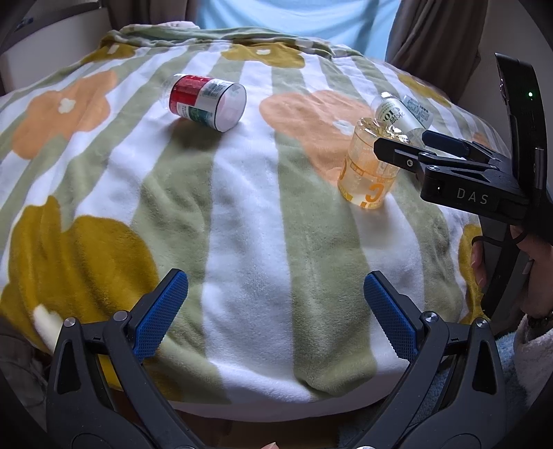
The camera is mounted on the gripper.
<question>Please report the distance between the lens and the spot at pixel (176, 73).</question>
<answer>14.3 inches</answer>
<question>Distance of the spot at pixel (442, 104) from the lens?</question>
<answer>18.9 inches</answer>
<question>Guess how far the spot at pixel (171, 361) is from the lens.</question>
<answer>4.0 inches</answer>
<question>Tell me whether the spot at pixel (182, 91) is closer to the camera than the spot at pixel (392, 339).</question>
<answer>no</answer>
